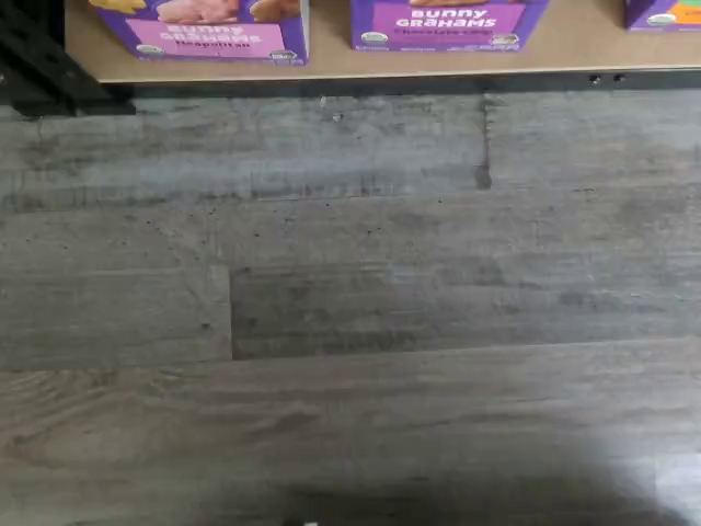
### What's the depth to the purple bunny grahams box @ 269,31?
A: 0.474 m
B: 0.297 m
A

